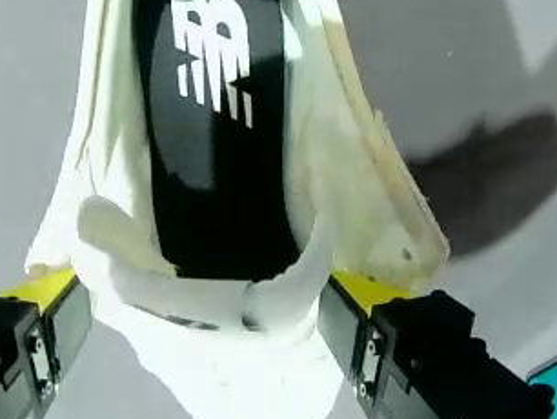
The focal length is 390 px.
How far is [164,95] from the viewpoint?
150 mm

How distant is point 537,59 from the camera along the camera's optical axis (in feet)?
0.632

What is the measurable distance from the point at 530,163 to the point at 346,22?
15.3 cm

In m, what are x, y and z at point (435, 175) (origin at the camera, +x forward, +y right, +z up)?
(0.210, 0.091, 0.016)

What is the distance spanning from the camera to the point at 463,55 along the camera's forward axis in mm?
189

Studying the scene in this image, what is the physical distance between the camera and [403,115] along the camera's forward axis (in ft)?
0.645

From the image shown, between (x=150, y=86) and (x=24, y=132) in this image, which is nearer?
(x=150, y=86)

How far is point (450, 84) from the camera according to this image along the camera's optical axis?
0.193m

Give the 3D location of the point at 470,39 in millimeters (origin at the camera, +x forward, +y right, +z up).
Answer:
(186, 114, 90)

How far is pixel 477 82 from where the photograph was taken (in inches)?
7.65

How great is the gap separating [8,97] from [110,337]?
0.541ft

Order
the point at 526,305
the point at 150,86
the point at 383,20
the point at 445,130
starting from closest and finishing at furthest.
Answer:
the point at 150,86 < the point at 383,20 < the point at 445,130 < the point at 526,305

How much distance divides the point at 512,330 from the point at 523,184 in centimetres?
12.3

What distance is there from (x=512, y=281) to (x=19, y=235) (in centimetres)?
33.5

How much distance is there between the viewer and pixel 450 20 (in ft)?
0.596

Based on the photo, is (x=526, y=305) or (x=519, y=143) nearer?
(x=519, y=143)

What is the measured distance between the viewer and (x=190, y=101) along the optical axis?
0.151m

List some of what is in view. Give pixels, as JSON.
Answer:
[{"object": "tongue", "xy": [201, 290]}]
